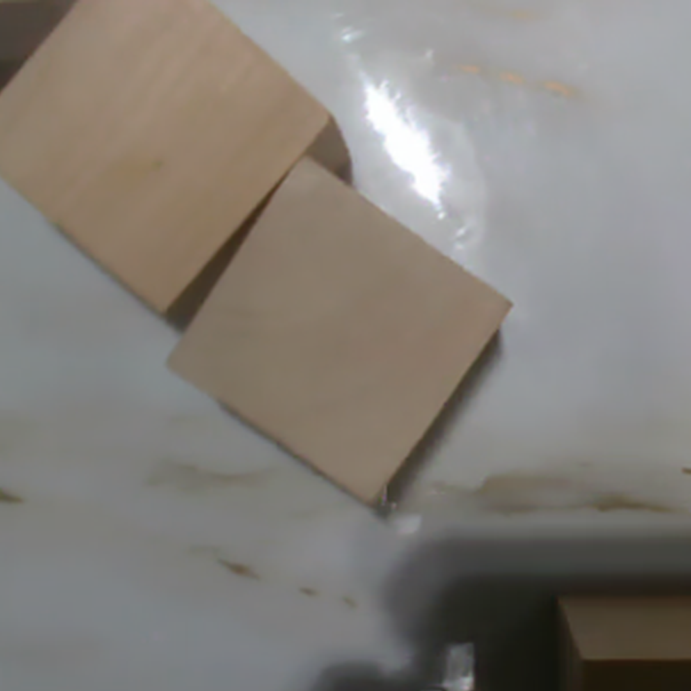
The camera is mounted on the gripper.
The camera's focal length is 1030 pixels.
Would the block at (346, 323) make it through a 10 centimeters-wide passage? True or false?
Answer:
true
